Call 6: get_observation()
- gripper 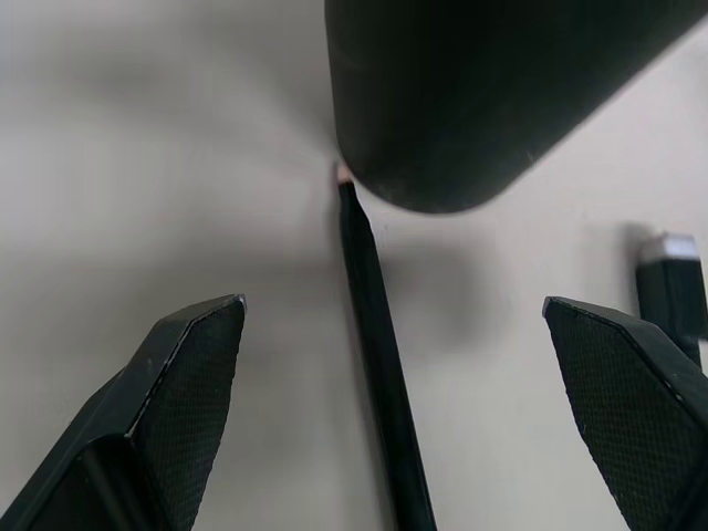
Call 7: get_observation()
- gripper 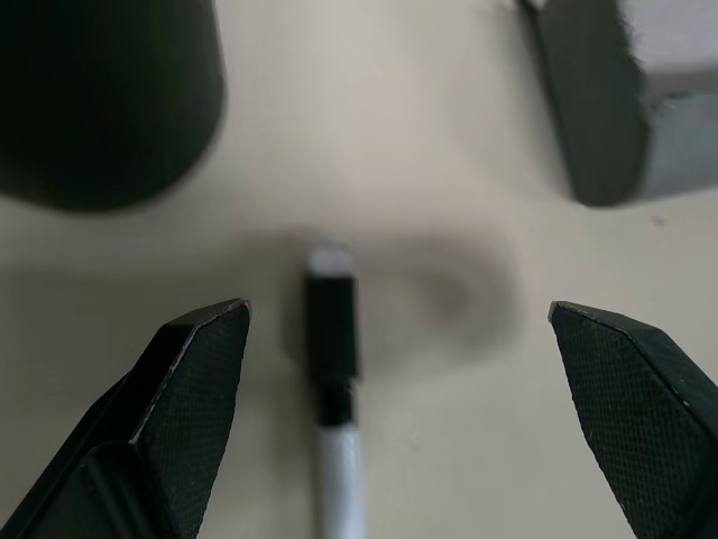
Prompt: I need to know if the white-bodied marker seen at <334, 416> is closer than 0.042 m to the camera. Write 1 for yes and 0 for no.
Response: 0

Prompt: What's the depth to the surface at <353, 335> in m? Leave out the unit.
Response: 0.103

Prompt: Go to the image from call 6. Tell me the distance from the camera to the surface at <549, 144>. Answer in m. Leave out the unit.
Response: 0.111

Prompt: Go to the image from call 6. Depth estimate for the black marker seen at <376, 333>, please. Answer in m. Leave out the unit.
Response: 0.119

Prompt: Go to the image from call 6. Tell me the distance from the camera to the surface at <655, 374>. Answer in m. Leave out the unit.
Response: 0.064

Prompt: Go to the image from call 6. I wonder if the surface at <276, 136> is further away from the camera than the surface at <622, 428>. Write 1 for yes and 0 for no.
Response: 1

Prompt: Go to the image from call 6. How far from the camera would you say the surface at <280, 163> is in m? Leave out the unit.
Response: 0.131

